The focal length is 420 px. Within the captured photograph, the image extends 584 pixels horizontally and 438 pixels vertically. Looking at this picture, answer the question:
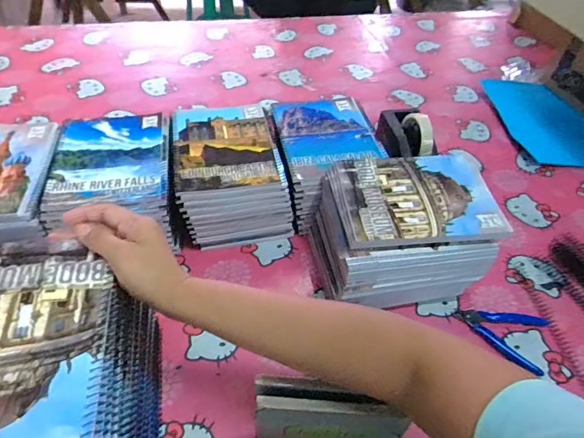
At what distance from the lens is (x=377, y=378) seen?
1.146 ft

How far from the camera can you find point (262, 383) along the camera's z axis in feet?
1.319

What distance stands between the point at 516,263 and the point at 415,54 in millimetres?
701

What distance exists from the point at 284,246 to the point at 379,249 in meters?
0.193

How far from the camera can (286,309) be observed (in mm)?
371

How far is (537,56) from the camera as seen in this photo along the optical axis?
3.846ft

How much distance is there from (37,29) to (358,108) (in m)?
0.940

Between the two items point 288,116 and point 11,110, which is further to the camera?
point 11,110

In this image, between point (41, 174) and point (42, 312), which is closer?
point (42, 312)

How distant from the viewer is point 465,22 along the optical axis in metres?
1.249

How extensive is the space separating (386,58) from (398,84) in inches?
4.12

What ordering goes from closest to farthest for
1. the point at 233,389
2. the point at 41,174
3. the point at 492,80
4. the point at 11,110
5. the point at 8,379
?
the point at 8,379 < the point at 233,389 < the point at 41,174 < the point at 11,110 < the point at 492,80

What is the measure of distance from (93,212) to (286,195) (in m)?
0.283

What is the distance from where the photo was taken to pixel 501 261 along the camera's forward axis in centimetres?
66.4

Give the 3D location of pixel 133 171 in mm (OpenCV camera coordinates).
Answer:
(-223, -67, 591)

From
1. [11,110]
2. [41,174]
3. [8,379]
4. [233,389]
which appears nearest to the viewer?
[8,379]

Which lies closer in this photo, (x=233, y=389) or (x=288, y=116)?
(x=233, y=389)

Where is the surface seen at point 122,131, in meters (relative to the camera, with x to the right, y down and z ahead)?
(-0.261, -0.135, 0.651)

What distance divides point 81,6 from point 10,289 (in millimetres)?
2317

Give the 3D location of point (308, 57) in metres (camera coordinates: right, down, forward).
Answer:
(0.043, -0.423, 1.100)

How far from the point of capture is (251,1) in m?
1.917

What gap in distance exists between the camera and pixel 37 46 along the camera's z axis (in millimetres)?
1066

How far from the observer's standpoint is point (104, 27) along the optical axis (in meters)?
1.181
